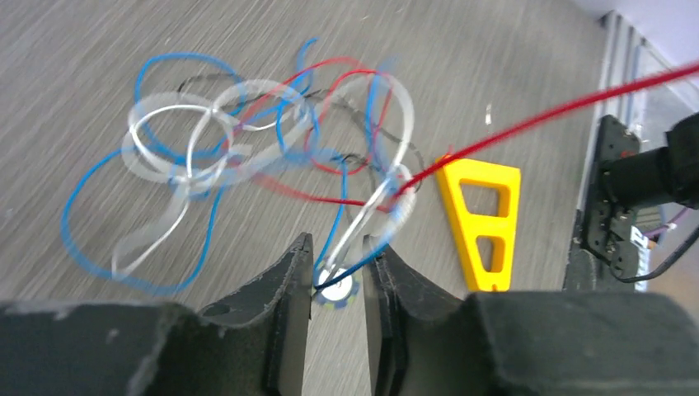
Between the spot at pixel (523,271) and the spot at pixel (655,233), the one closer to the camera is the spot at pixel (523,271).
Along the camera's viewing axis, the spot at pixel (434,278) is 0.315 m out.
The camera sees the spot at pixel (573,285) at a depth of 0.381 m.
